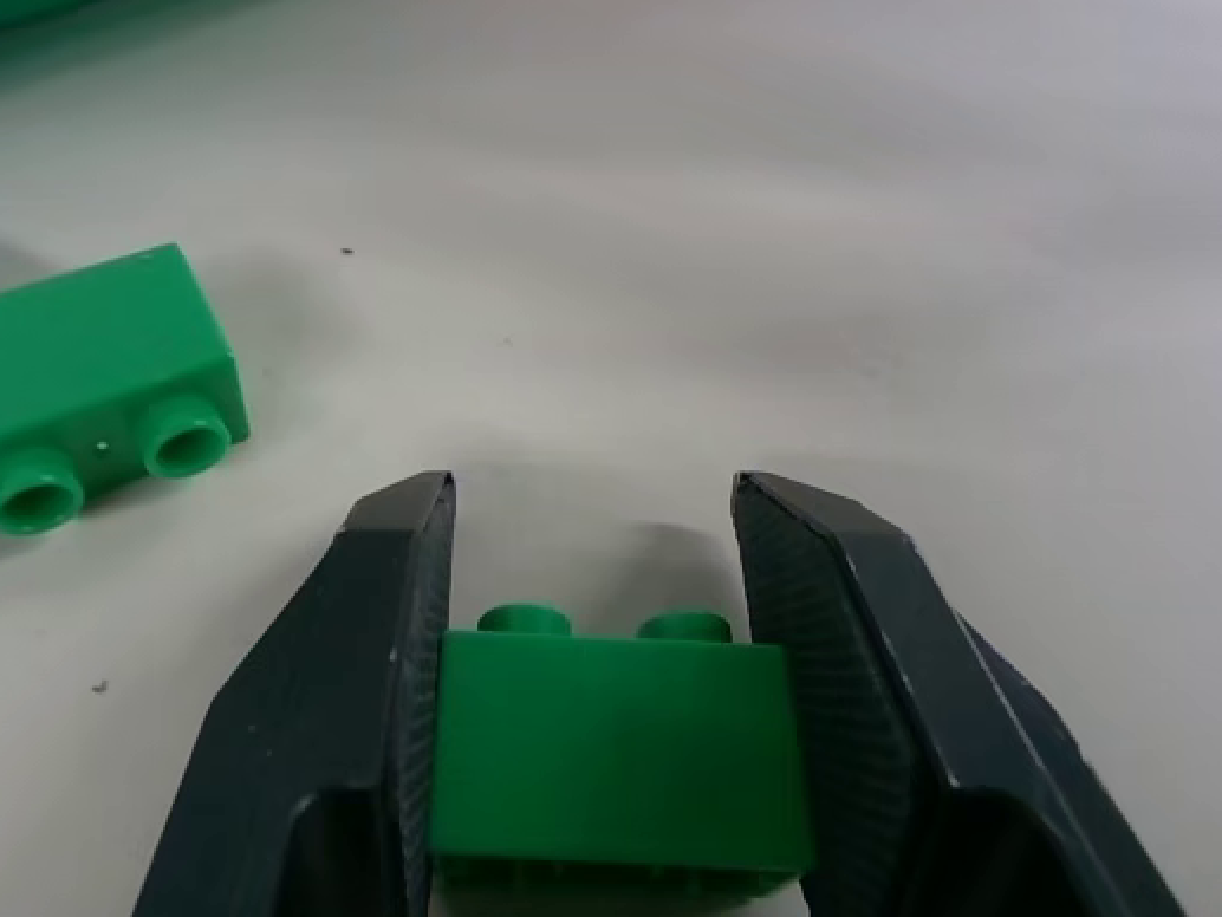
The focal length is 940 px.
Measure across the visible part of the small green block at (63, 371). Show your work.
Physical span ≈ 2.5 cm
Edge pixels: (38, 283), (99, 492)
Span in the image = √((99 − 38)² + (492 − 283)²) = 218 px
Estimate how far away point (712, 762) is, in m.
0.08
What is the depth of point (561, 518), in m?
0.11
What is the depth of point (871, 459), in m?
0.12
